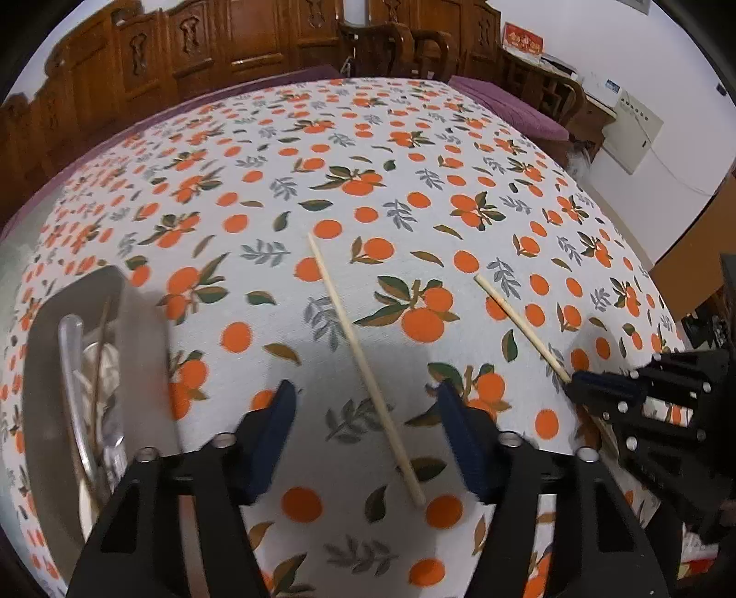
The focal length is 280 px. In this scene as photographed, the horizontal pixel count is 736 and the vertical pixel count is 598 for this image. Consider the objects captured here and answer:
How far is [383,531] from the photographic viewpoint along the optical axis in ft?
0.384

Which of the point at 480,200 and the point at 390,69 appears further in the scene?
the point at 390,69

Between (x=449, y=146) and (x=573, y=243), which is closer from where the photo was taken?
(x=573, y=243)

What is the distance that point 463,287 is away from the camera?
194mm

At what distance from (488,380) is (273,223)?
0.637 feet

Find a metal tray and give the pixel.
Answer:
[41,331]

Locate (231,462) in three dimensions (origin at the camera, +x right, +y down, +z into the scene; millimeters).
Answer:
(-40, 44, 67)

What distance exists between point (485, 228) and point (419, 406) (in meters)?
0.165

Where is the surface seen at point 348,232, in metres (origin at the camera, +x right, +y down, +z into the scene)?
(-0.014, -0.061, 0.209)

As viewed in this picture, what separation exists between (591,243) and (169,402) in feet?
1.362

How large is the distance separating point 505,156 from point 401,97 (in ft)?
0.712

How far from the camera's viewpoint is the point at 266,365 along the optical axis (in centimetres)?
15.7

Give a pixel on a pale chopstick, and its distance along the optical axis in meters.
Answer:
[363, 368], 0.158 meters

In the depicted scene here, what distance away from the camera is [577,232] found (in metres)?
0.248

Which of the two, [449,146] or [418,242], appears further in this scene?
[449,146]

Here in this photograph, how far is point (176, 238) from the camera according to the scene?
0.197 m

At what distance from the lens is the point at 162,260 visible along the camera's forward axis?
0.186 meters

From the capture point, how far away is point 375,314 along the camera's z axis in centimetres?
17.8

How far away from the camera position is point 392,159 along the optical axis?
267 mm
